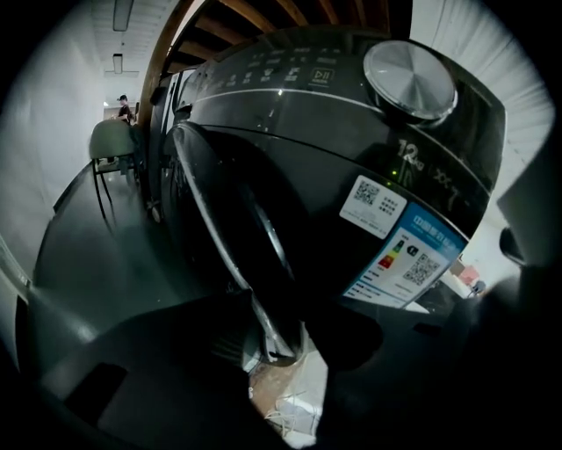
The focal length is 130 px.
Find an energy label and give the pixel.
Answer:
(404, 256)

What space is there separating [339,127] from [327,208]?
61 millimetres

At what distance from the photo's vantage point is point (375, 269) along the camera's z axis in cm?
8.7

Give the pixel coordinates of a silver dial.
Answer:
(410, 80)

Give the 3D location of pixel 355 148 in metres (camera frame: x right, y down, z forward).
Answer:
(0.053, -0.053, 0.077)

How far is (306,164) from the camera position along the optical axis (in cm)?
9.8

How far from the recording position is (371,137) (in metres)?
0.07

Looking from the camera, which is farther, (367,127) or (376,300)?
(376,300)

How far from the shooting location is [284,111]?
9.3 cm

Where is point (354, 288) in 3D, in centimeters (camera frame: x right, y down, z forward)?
(6.7, 5.6, 10.0)

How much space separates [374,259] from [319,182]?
74 millimetres

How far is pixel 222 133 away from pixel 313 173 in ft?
0.44

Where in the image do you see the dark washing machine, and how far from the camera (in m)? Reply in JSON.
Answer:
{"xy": [351, 150], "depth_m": 0.078}

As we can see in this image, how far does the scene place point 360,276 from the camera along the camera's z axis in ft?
0.31

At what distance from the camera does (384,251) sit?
8.1 cm

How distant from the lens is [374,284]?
0.295 feet

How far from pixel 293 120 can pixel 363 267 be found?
0.13 m

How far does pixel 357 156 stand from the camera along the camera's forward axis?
0.254 ft

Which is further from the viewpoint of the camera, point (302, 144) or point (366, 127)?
point (302, 144)
